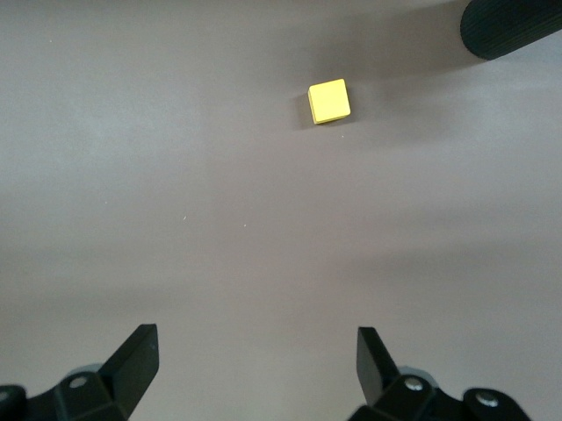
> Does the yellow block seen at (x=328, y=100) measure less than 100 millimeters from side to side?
yes
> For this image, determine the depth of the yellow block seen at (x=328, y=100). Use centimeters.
The distance from the camera to the yellow block seen at (x=328, y=100) is 46.9 centimeters.
